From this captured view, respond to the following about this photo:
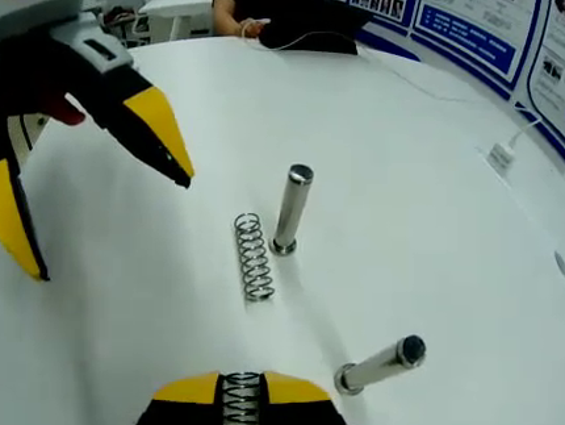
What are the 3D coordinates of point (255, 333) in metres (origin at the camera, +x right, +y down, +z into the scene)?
(-0.012, 0.060, 0.129)

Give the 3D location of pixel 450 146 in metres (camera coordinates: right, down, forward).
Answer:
(0.229, -0.094, 0.320)

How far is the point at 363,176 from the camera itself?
0.754 feet

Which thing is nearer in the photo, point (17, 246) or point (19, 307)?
point (17, 246)

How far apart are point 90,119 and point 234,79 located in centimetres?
19.2

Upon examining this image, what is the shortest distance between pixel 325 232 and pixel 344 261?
0.079 feet

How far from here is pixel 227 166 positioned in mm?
212

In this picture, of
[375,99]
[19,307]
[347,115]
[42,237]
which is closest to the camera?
[19,307]

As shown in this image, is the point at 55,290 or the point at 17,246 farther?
the point at 55,290

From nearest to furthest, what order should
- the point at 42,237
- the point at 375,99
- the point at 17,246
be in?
the point at 17,246 → the point at 42,237 → the point at 375,99

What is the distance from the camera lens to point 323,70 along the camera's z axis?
42.3 centimetres

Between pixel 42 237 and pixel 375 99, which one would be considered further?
pixel 375 99

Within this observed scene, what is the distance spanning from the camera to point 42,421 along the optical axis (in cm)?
6.8

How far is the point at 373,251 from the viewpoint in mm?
177

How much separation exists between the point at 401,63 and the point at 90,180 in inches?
29.84

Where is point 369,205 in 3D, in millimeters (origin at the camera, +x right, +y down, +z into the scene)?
(67, -6, 206)

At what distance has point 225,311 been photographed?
5.29 inches

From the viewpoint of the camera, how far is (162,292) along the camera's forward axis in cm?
13.4

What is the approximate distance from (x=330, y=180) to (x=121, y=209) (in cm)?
15.8

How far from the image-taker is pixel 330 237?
179mm

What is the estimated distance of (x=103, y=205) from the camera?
16.8 centimetres

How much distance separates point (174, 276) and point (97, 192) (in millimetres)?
101

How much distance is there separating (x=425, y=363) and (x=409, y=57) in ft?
9.882
